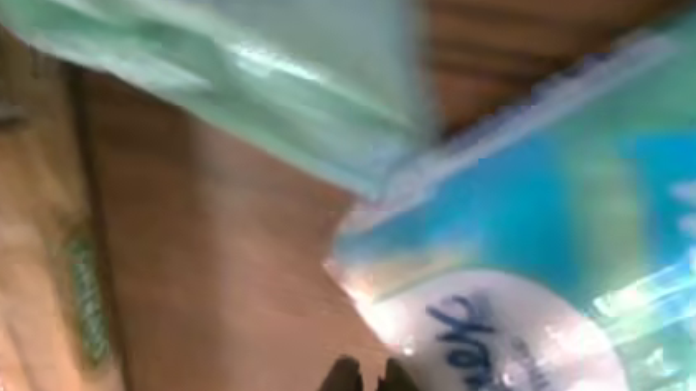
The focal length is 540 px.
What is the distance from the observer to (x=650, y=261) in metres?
0.061

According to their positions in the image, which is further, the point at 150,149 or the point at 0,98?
the point at 150,149

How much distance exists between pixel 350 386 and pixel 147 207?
0.187 feet

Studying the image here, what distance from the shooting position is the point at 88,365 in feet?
0.351

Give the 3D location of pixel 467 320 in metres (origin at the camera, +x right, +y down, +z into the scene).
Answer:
(0.015, 0.016, 0.068)

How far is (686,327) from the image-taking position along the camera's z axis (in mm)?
62

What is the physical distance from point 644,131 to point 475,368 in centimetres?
3.6

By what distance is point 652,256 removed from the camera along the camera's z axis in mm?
60

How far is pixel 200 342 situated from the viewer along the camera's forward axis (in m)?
0.123

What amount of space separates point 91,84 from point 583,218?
0.088 meters

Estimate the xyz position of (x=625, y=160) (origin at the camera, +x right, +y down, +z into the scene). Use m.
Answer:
(0.032, -0.004, 0.061)

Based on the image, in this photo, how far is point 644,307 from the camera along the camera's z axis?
62 mm

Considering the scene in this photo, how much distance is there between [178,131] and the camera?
101 mm

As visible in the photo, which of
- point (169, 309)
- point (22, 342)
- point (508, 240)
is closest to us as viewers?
point (508, 240)

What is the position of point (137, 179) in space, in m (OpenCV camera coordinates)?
(-0.042, -0.003, 0.107)

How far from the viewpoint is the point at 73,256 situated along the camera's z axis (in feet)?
0.325

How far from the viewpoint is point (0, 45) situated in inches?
3.12

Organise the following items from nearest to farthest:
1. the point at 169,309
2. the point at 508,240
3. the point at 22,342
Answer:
the point at 508,240, the point at 22,342, the point at 169,309

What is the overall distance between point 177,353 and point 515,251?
9.0 centimetres

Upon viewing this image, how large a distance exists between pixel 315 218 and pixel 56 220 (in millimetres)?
45

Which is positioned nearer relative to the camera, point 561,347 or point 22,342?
point 561,347

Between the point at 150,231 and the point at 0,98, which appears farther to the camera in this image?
the point at 150,231

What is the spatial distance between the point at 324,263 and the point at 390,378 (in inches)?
1.17
